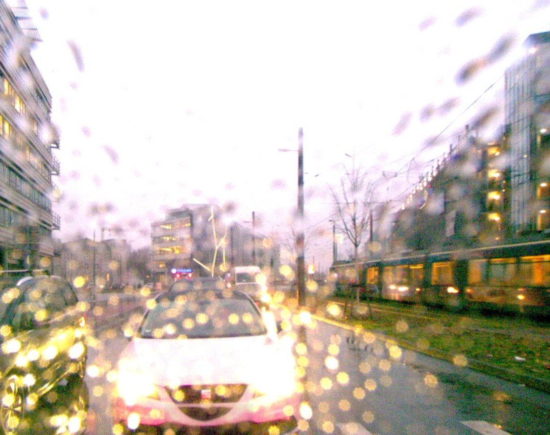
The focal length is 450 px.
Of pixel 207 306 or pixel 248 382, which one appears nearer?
pixel 248 382

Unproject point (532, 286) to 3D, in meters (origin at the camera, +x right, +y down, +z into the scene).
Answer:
(9.36, 2.77, 19.02)

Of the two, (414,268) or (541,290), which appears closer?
(541,290)

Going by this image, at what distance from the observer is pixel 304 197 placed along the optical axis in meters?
25.3

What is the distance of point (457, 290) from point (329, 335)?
1291 cm

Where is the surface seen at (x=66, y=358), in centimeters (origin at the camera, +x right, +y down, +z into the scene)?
(-292, 194, 564)

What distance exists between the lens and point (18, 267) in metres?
35.7

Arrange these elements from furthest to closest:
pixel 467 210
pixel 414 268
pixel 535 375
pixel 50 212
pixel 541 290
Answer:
pixel 467 210, pixel 50 212, pixel 414 268, pixel 541 290, pixel 535 375

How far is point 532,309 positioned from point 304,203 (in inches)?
436

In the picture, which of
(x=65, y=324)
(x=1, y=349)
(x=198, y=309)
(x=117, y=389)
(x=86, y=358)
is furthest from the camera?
(x=86, y=358)

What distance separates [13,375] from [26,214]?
36215 millimetres

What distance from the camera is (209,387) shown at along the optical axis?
3.59m

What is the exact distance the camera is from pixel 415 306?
93.7 feet

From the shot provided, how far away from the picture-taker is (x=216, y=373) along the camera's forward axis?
3842mm

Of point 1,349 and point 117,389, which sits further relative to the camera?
point 1,349

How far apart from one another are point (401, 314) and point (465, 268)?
3.58 m

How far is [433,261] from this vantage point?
26425 mm

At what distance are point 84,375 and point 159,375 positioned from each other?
3.71 meters

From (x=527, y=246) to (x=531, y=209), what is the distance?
4459 centimetres

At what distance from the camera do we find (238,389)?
12.0 feet

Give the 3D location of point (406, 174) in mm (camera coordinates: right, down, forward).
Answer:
(6576, -2097, 26360)

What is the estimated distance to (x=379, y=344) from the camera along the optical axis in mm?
11151

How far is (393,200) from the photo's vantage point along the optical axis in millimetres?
26364
